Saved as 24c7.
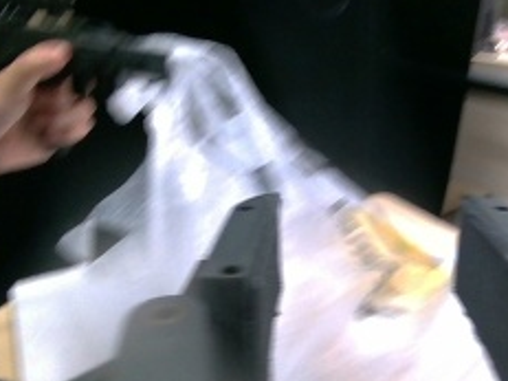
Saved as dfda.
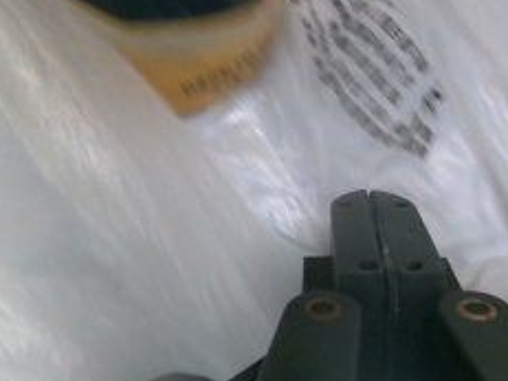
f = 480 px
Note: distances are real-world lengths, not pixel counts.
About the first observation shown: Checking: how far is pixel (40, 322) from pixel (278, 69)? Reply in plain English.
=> They're about 1.26 metres apart.
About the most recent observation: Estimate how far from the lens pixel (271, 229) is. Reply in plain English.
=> The depth is 0.12 metres.
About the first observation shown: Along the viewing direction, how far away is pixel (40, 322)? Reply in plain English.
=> I'd estimate 0.55 metres.
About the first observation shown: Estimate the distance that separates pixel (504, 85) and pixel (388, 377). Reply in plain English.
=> Close to 1.20 metres.
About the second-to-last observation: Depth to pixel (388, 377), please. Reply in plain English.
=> Roughly 0.42 metres.
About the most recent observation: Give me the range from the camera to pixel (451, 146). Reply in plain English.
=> Estimated at 0.14 metres.
